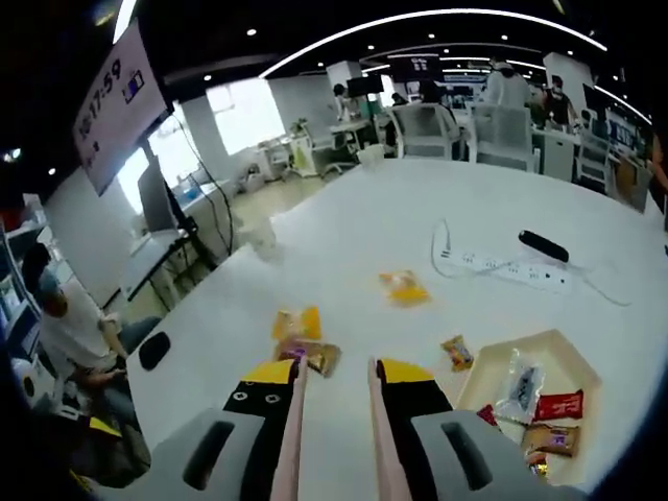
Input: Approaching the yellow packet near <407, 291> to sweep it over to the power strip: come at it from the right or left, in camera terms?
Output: left
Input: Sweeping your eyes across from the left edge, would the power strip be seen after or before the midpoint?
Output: after
